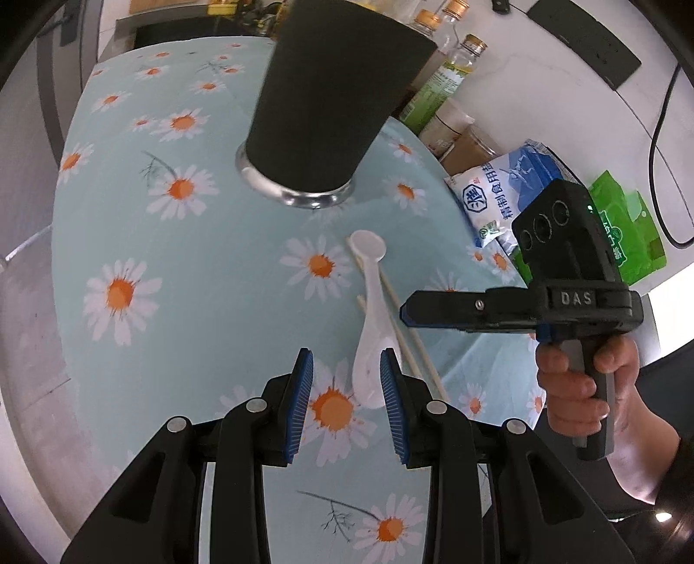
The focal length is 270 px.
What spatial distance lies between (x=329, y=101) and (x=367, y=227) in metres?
0.121

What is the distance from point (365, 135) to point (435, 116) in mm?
231

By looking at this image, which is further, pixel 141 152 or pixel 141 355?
pixel 141 152

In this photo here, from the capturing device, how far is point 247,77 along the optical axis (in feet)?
0.926

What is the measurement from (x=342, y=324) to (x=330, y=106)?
149mm

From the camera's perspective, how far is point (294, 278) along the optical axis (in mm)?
187

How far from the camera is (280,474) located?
0.129 m

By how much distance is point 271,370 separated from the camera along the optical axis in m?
0.155

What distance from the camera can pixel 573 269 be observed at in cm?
13.7

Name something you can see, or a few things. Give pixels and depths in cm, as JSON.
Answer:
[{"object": "daisy tablecloth", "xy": [173, 282], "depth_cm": 14.8}, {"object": "white spoon", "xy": [369, 303], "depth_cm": 18.8}, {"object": "black utensil cup", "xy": [329, 100], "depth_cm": 13.8}]

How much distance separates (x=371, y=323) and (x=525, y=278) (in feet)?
0.964

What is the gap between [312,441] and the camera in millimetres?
146

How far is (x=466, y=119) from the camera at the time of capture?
0.966 ft

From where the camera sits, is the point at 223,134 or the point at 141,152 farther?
the point at 223,134

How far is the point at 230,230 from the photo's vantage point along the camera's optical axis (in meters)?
0.181

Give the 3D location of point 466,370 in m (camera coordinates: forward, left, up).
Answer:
(0.218, -0.106, -0.073)

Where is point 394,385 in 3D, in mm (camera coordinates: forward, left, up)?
(89, -16, -33)
